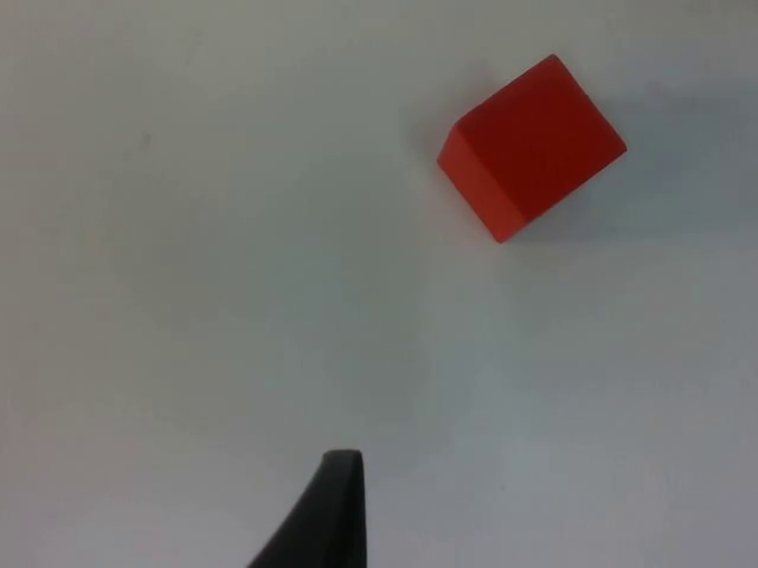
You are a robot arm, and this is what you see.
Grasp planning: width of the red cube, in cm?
~6.4 cm.
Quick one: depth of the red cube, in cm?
~28.2 cm.
